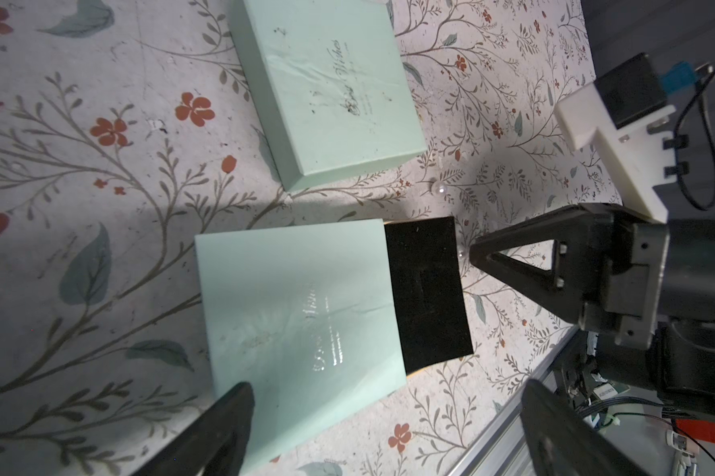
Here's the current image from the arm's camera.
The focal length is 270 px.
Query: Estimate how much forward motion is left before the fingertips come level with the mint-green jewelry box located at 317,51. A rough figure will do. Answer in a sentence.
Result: For the fingertips to be even with the mint-green jewelry box located at 317,51, the arm must advance 0.11 meters.
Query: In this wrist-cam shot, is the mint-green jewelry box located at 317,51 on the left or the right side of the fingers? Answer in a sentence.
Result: Relative to my fingers, the mint-green jewelry box located at 317,51 is on my left.
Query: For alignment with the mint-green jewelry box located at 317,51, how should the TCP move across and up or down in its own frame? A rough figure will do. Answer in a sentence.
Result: To line the gripper up with the mint-green jewelry box located at 317,51 in its own frame, it should move 0.04 meters to the left and 0.11 meters up.
